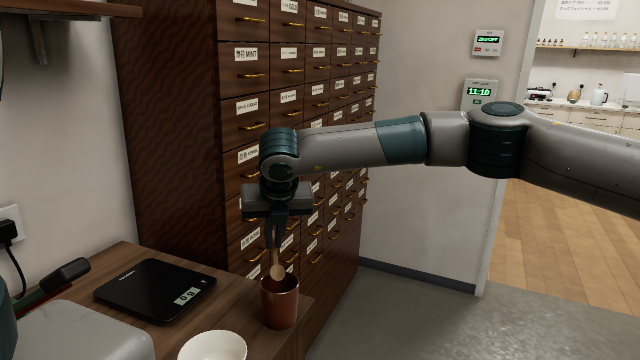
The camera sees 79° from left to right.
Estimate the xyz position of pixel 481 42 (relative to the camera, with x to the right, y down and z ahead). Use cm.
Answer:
(79.4, -67.6, 191.7)

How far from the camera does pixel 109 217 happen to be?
3.448ft

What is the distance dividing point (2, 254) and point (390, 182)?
6.156ft

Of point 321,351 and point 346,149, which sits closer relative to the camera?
point 346,149

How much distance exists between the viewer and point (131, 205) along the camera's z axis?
1113 mm

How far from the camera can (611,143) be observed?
1.510 feet

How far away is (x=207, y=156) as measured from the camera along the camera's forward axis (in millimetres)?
953

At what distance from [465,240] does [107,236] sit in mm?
1876

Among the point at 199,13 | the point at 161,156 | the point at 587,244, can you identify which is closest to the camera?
the point at 199,13

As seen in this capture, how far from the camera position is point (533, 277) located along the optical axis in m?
2.54

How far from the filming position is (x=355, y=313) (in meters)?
2.14

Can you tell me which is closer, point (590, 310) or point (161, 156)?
point (161, 156)

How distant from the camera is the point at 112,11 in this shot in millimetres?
719

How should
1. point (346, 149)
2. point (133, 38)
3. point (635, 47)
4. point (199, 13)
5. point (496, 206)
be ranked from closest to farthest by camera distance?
point (346, 149)
point (199, 13)
point (133, 38)
point (496, 206)
point (635, 47)

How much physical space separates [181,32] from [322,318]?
1.55 m

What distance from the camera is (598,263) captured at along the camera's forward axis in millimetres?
2745

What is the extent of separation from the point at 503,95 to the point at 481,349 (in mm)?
1268

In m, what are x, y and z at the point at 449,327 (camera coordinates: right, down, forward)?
(0.685, 0.780, 2.061)

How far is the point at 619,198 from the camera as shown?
0.45 m

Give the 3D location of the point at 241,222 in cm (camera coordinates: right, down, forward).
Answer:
(-21.7, 11.7, 107.7)

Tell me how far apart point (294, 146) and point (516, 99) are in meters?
1.71

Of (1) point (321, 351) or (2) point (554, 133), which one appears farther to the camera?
(1) point (321, 351)

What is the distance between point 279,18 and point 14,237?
81.6 centimetres
